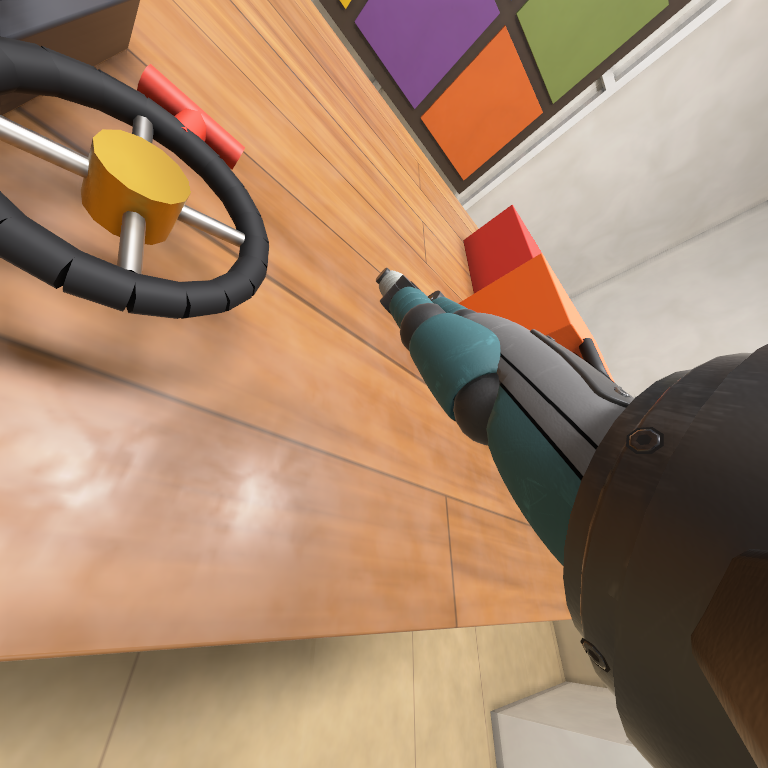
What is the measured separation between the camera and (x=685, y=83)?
1988mm

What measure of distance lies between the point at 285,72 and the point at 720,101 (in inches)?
123.82

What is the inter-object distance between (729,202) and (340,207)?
12.402 ft

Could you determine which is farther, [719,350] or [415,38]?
[719,350]

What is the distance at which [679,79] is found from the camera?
77.68 inches

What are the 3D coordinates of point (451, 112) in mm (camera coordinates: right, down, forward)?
(424, -1707, 2006)

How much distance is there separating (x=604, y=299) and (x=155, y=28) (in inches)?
147.85

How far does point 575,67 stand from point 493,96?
449 mm

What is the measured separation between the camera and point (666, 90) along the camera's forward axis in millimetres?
2017

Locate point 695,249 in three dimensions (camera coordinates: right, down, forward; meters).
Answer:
(2.696, -1.164, 2.762)

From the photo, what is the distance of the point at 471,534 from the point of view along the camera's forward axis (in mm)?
341

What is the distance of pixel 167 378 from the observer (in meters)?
0.179

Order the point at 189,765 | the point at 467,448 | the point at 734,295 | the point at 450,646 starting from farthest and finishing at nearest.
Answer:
the point at 734,295
the point at 450,646
the point at 189,765
the point at 467,448

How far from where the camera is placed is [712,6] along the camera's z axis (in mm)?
1659

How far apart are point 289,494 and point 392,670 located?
4.127ft

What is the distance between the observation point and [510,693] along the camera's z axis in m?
1.476

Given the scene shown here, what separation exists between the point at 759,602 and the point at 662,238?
3954 mm

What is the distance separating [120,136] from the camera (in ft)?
0.431

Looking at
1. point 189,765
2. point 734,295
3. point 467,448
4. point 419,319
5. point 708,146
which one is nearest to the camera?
point 419,319

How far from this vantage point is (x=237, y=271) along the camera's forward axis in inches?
6.28

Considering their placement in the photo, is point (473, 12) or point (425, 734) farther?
point (473, 12)

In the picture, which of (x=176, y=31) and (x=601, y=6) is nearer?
(x=176, y=31)

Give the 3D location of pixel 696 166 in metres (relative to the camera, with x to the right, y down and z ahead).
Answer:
(2.314, -1.611, 2.363)
